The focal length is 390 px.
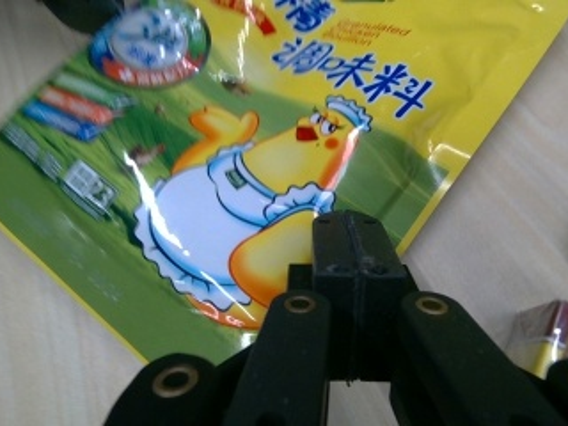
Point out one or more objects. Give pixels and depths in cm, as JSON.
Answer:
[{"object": "pouch", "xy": [268, 178], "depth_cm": 12.1}]

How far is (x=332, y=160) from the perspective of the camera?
125 mm

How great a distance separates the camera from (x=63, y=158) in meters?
0.125

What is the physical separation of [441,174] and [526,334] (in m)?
0.054

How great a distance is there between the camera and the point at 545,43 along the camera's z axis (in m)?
0.141

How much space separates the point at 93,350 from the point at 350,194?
0.313 ft

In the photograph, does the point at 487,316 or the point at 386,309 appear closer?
the point at 386,309

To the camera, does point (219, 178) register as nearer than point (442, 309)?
No

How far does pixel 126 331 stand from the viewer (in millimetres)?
111

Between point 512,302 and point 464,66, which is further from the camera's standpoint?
point 464,66

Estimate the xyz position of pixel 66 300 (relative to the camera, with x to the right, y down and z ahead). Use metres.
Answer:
(-0.072, 0.029, 0.131)

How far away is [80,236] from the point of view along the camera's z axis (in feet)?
0.390

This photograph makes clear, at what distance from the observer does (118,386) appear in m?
0.119

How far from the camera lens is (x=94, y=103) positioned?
0.132 metres

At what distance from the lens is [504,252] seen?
4.75 inches

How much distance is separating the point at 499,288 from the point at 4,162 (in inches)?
6.53

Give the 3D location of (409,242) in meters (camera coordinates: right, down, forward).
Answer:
(0.040, 0.009, 0.121)
